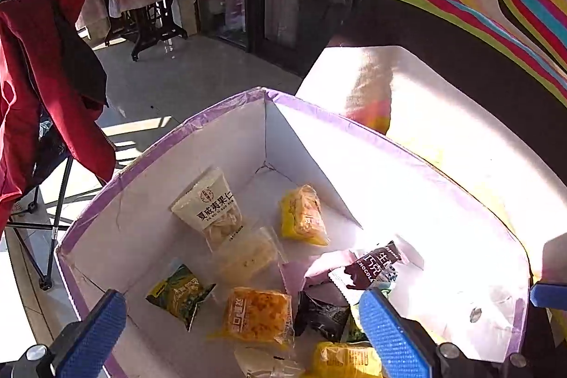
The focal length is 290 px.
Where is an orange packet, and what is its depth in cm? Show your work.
Position in the image: (259, 314)
Edges: (225, 310), (292, 322)
Apparent size = sqrt((292 - 225)**2 + (322 - 310)**2) = 68 px
Real size ~ 5.9 cm
Depth = focal length * real size / apparent size = 290 * 5.9 / 68 = 25.2 cm
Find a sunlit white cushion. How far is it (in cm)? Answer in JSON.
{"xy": [406, 103], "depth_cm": 21.2}
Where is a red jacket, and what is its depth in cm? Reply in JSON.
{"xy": [23, 107], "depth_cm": 41.5}
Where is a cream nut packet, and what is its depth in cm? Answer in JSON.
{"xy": [208, 204], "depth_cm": 29.3}
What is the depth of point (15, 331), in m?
0.595
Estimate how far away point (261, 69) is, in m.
1.358
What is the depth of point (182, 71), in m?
1.377
